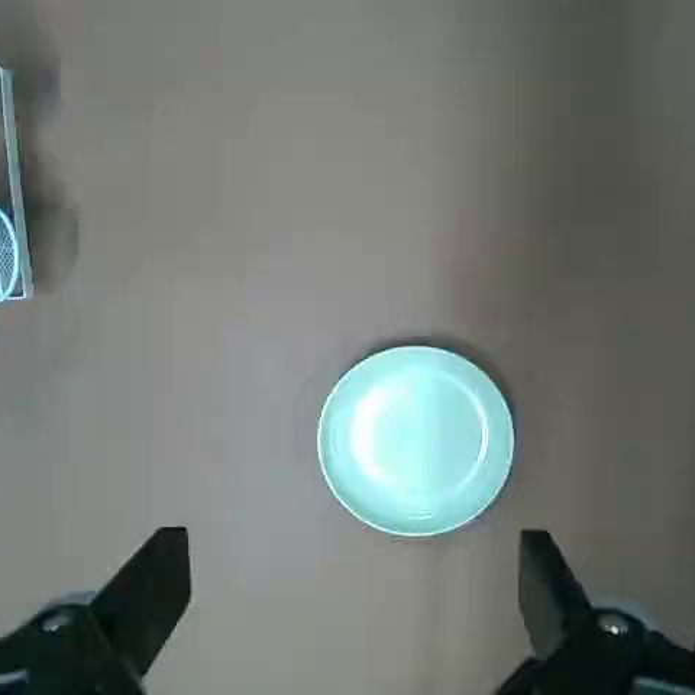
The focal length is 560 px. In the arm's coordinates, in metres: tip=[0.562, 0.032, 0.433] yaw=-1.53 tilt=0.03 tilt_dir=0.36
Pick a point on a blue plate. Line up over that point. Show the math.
Blue plate: at (416, 427)
Spot straight below the gripper: (391, 365)
Gap right in the picture ≈ 0.026 m
Gap up in the picture ≈ -0.067 m
Picture right, in the arm's axes = (cos(yaw), sin(yaw)) = (cos(-1.53), sin(-1.53)) = (0.041, -0.999)
Picture up, in the arm's axes = (-sin(yaw), cos(yaw)) = (0.999, 0.041)
Move = gap right · picture right + gap up · picture up = 0.026 · (0.041, -0.999) + (-0.067) · (0.999, 0.041) = (-0.066, -0.029) m
Target = tip + move = (0.562, 0.032) + (-0.066, -0.029) = (0.496, 0.003) m
Length of the move = √((-0.066)² + (-0.029)²) = 0.072 m
Lined up before moving (within 0.02 m)? 0.072 ≥ 0.02, so no
